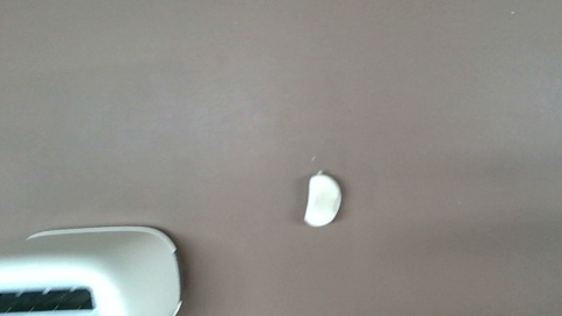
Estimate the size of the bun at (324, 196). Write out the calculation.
True span: about 6.7 cm
Edge pixels: (320, 227), (327, 174)
Apparent span = sqrt((327 - 320)^2 + (227 - 174)^2) = 53 px
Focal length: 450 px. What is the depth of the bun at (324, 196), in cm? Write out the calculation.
Depth = focal length * true span / apparent span = 450 * 6.7 / 53 = 56.9 cm
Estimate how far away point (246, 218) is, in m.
0.600
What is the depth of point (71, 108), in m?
0.598
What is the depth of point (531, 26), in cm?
55.2
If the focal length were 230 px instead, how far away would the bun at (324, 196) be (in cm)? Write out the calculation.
Depth = focal length * true span / apparent span = 230 * 6.7 / 53 = 29.1 cm
